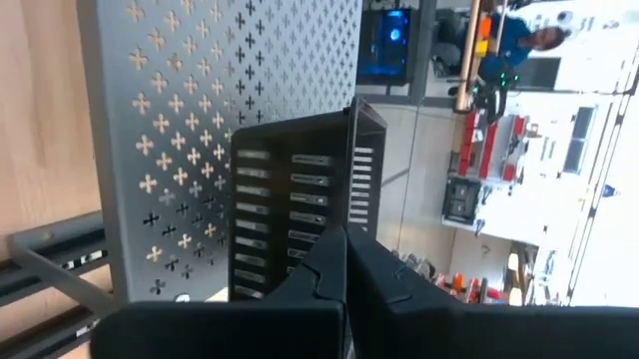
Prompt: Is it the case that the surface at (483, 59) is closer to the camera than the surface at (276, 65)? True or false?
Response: False.

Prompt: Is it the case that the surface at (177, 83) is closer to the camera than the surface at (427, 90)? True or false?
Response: True.

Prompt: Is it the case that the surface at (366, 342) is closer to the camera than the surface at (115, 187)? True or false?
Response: True.

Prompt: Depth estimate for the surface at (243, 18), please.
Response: 0.157 metres.

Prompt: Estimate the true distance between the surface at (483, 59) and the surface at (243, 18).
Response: 2.622 metres.

